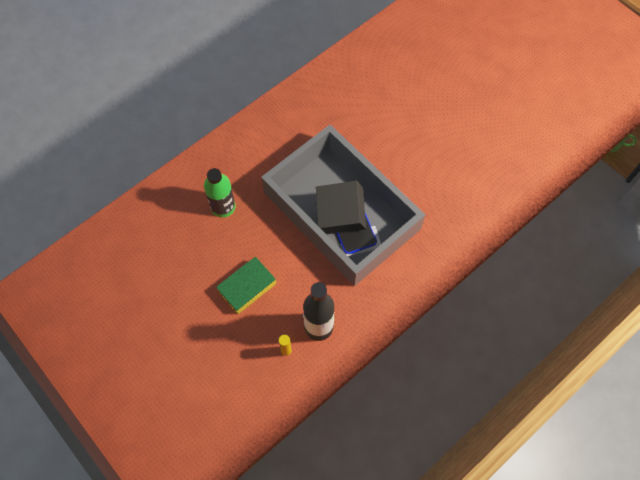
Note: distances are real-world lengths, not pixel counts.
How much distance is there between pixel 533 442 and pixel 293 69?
1.628m

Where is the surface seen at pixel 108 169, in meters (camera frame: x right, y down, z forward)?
(-0.783, -0.261, 2.629)

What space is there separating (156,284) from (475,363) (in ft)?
4.042

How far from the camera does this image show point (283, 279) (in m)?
1.518

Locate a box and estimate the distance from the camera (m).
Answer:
(340, 207), 1.495 m

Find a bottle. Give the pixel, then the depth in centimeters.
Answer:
(318, 313), 131.9 centimeters

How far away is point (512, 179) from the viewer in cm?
161.4

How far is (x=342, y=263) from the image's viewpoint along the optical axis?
147.2 cm

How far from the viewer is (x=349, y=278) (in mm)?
1503

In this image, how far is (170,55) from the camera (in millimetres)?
2835

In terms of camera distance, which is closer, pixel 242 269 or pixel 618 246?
pixel 242 269

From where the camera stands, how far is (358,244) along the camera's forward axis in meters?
1.537

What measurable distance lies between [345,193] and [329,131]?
167mm

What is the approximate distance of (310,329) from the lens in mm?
1404

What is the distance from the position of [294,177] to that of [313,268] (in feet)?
0.737

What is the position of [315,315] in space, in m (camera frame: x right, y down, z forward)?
(-0.008, 0.141, 1.325)

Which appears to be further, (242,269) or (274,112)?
(274,112)

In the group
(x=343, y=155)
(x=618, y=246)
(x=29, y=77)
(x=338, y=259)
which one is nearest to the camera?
(x=338, y=259)

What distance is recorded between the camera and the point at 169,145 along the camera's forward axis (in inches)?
105.11
